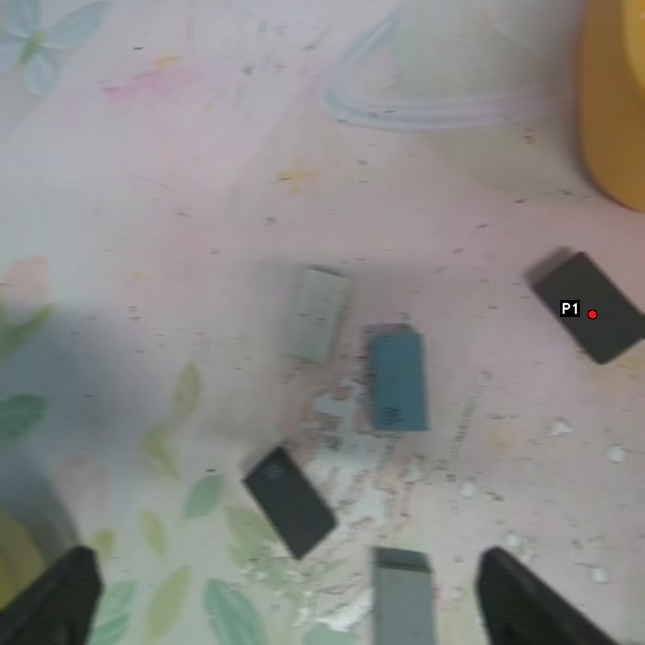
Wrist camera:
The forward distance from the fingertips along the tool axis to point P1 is 9.9 centimeters.
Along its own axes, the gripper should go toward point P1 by 13.6 centimeters right and 0.6 centimeters up.
